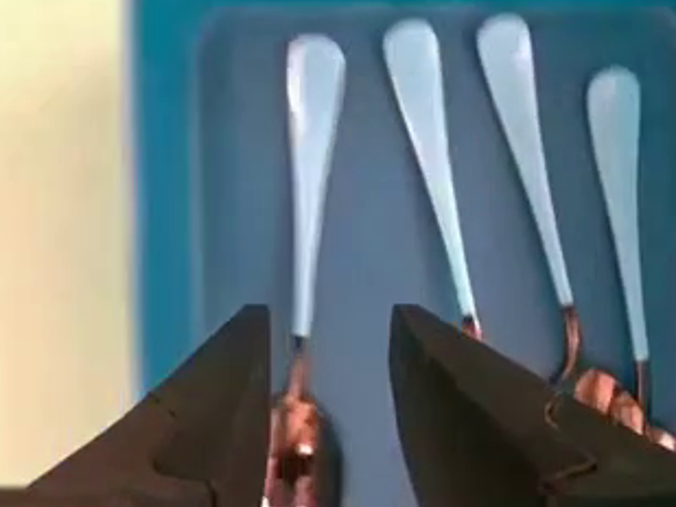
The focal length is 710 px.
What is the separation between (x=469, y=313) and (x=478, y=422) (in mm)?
170

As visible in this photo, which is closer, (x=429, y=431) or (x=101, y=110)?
(x=429, y=431)

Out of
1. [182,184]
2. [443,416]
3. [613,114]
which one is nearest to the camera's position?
[443,416]

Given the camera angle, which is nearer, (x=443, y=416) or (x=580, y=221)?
(x=443, y=416)

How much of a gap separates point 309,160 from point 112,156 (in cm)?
6.5

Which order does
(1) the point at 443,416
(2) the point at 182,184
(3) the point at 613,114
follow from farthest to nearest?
1. (3) the point at 613,114
2. (2) the point at 182,184
3. (1) the point at 443,416

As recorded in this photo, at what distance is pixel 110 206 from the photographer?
23.0 centimetres

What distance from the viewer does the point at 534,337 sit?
0.809ft

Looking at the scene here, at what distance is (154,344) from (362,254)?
3.02 inches

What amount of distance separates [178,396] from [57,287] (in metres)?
0.175

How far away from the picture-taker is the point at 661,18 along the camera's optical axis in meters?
0.237

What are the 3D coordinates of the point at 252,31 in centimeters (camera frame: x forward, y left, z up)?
(22.8, 2.8, 7.3)

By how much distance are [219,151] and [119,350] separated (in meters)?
0.074

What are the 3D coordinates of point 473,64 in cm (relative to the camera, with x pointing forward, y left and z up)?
(23.6, -4.4, 6.2)

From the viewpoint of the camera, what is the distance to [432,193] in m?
0.237

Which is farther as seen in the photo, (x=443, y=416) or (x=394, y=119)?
(x=394, y=119)

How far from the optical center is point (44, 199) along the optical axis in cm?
22.8

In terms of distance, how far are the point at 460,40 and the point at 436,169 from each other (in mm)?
43

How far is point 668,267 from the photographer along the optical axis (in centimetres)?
24.6

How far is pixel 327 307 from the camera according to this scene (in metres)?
0.240

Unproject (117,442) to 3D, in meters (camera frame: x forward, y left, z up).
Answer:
(0.064, 0.020, -0.017)

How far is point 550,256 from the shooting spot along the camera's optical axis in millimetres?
243

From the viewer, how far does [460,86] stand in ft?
0.776
